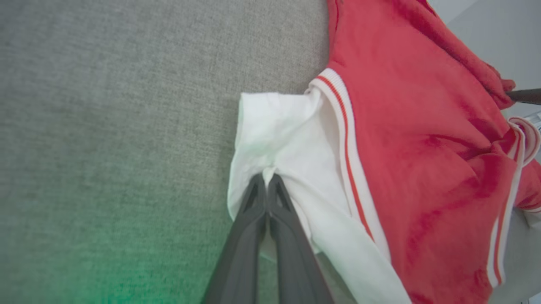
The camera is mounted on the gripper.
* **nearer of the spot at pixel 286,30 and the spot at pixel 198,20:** The spot at pixel 198,20
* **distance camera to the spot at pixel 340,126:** 4.6 in
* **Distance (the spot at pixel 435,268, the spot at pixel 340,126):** 4.2 in
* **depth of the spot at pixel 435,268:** 4.9 in
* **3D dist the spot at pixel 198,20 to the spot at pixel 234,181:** 3.4 in
